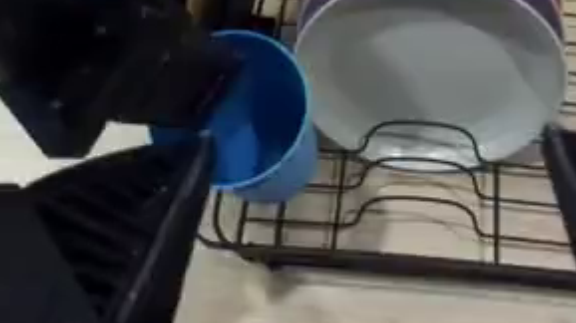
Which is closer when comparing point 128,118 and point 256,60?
point 128,118

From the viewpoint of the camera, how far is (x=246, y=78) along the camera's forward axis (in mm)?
374

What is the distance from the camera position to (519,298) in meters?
0.486

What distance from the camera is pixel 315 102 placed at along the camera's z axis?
49.3cm

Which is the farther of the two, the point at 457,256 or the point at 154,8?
the point at 457,256

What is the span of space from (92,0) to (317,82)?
24.1 cm

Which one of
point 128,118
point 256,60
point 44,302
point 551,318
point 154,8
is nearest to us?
point 44,302

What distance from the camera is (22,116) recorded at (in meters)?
0.278

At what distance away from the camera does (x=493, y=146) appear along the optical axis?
1.639 ft

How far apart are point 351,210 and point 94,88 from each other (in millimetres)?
295

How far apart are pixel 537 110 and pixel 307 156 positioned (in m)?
0.196

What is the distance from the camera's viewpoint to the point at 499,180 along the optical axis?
0.519 metres

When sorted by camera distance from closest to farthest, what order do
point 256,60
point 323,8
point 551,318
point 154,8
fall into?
point 154,8 → point 256,60 → point 323,8 → point 551,318

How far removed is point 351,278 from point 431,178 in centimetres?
9.2

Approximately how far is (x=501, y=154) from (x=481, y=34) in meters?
0.098

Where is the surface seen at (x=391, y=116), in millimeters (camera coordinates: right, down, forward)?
(73, -31, 507)

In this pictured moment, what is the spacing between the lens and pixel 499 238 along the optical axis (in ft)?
1.635

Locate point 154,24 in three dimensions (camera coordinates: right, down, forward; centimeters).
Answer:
(-4.6, -4.8, 25.6)

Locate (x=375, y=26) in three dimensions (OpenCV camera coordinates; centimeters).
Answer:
(5.5, -8.5, 45.0)

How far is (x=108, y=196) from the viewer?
159 millimetres

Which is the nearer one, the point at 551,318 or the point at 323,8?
the point at 323,8

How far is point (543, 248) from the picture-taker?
0.493m

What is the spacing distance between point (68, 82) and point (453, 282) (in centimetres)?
31.8
